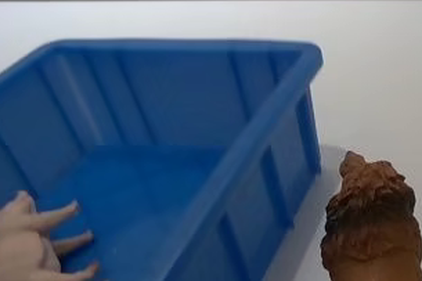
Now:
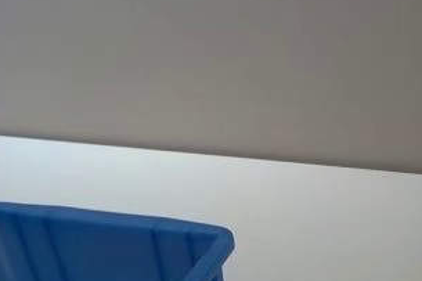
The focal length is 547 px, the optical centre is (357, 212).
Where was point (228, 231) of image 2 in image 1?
[315, 46]
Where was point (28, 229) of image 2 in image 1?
[102, 70]
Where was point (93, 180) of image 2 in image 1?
[164, 34]
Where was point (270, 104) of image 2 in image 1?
out of view
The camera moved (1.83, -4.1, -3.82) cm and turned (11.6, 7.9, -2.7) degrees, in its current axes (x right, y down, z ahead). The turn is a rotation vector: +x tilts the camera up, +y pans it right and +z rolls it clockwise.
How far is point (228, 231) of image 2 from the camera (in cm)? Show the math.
Same point in image 1: (315, 46)
Lens distortion: small
Corrected for the turn = (315, 46) rotated by (-11.6, -7.9, 2.7) degrees = (246, 156)
Shift in y = 156 - 231 = -75 px
Pixels from centre = 156 - 212 = -56 px
Depth = (focal length * move down - pixels from centre * move ahead) / shift = (547 * (-4.1) - (-56) * (-3.82)) / (-75) = (-2242.7 - 213.92) / (-75) = -2456.62 / (-75) = 32.8 cm
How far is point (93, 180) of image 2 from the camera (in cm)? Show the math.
Same point in image 1: (164, 34)
Lens distortion: small
Corrected for the turn = (164, 34) rotated by (-11.6, -7.9, 2.7) degrees = (92, 133)
Shift in y = 133 - 180 = -47 px
Pixels from centre = 133 - 212 = -79 px
Depth = (focal length * move down - pixels from centre * move ahead) / shift = (547 * (-4.1) - (-79) * (-3.82)) / (-47) = (-2242.7 - 301.78) / (-47) = -2544.48 / (-47) = 54.1 cm
